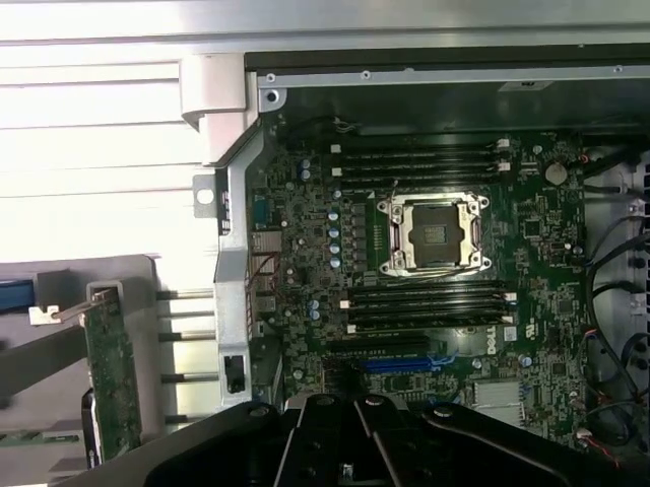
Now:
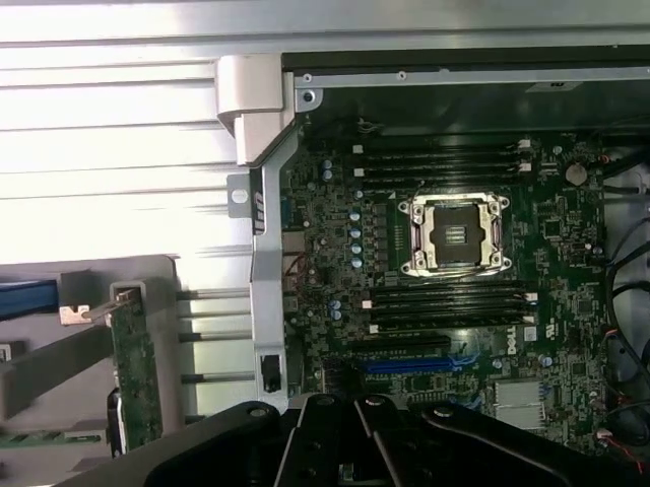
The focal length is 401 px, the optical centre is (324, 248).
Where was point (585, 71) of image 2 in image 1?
[551, 70]
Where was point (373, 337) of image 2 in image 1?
[351, 337]
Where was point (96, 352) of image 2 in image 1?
[76, 351]
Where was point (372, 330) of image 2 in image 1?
[349, 330]
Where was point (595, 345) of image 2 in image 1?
[575, 345]
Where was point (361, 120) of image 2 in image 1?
[336, 119]
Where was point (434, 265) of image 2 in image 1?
[412, 265]
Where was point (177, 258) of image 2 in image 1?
[157, 257]
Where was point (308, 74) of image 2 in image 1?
[271, 74]
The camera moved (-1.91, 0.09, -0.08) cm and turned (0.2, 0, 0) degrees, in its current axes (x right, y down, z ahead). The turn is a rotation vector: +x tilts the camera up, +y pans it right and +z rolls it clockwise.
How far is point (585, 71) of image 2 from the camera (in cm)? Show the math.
In image 1: (551, 70)
Lens distortion: small
Without the rotation = (551, 70) rotated by (-0.2, 0, 0) degrees = (551, 72)
Parallax in x = 551 - 585 = -34 px
Pixels from centre = 551 - 324 = 227 px
Depth = (focal length * move right - pixels from centre * move ahead) / parallax = (401 * (-1.91) - 227 * (-0.08)) / (-34) = (-765.91 - (-18.16)) / (-34) = -747.75 / (-34) = 22.0 cm
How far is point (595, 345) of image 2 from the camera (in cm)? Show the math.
In image 1: (575, 345)
Lens distortion: small
Without the rotation = (575, 345) rotated by (-0.2, 0, 0) degrees = (575, 346)
Parallax in x = 575 - 595 = -20 px
Pixels from centre = 575 - 324 = 251 px
Depth = (focal length * move right - pixels from centre * move ahead) / parallax = (401 * (-1.91) - 251 * (-0.08)) / (-20) = (-765.91 - (-20.08)) / (-20) = -745.83 / (-20) = 37.3 cm
